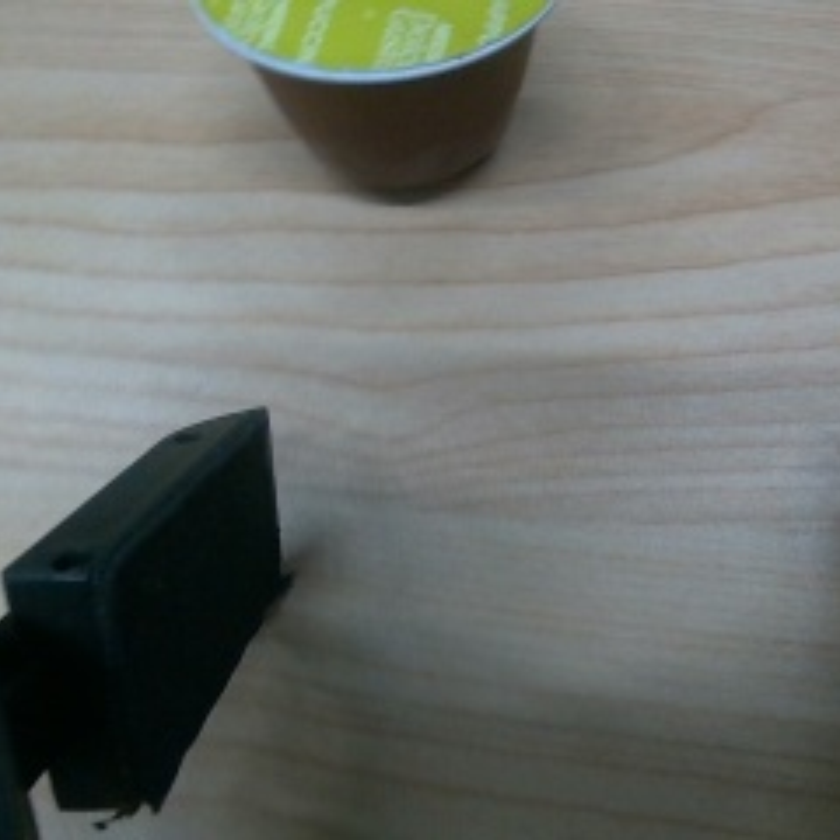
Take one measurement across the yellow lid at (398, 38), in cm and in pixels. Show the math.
True size: about 3.7 cm
Opposite edges: (222, 38), (509, 38)
Apparent size = 509 - 222 = 287 px
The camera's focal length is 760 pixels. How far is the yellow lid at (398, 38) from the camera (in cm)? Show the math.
Depth = focal length * true size / apparent size = 760 * 3.7 / 287 = 9.8 cm
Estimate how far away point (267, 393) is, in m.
0.114
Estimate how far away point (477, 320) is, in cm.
11.9
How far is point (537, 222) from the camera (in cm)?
12.8
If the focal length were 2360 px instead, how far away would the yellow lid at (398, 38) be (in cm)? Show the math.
Depth = focal length * true size / apparent size = 2360 * 3.7 / 287 = 30.4 cm
